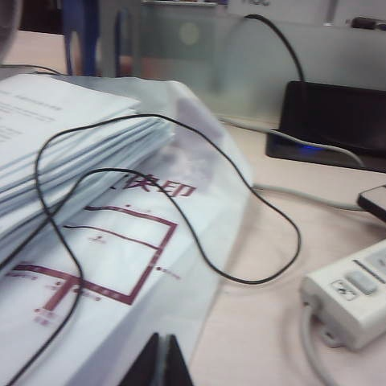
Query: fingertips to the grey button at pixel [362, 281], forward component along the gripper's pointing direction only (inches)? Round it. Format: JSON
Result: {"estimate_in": 6}
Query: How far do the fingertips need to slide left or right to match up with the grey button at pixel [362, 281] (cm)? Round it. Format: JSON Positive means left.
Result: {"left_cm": -13}
